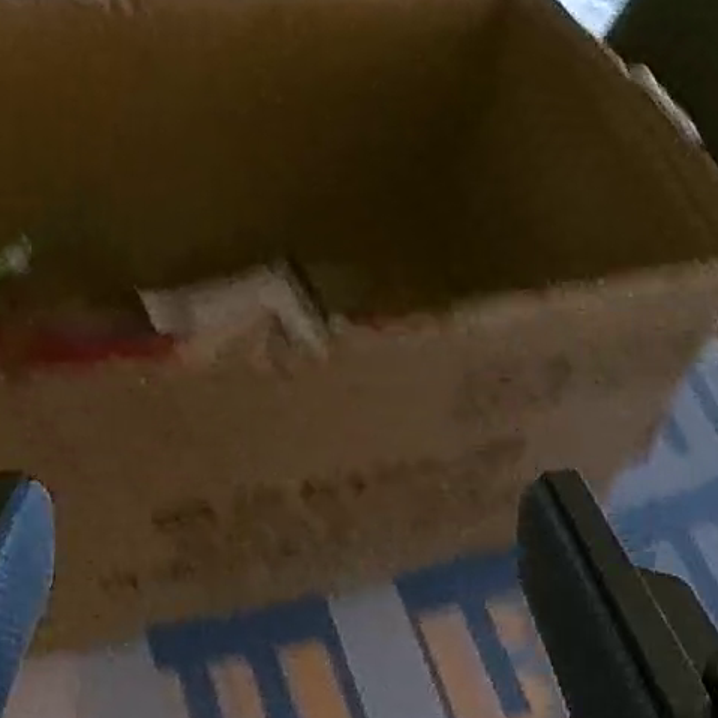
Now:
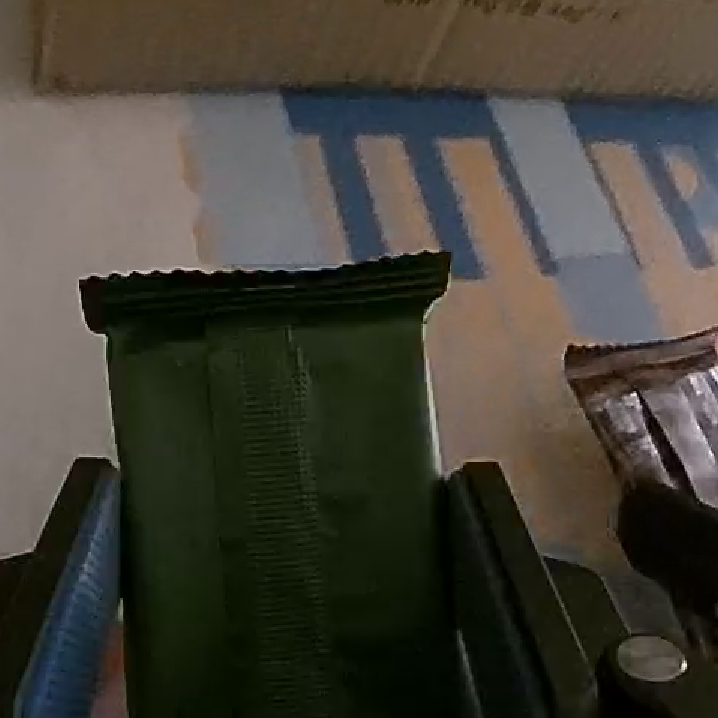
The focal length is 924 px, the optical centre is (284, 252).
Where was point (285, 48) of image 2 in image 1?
[139, 621]
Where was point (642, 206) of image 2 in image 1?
[463, 669]
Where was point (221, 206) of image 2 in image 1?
out of view
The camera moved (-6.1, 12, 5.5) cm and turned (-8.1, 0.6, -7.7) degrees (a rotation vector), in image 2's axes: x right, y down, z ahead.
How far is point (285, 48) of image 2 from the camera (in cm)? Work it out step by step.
Same point in image 1: (139, 621)
Lens distortion: too large to triangulate
Depth by eye ~ 22.7 cm
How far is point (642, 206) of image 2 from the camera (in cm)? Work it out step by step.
Same point in image 1: (463, 669)
Lens distortion: too large to triangulate
Depth by eye ~ 24.8 cm
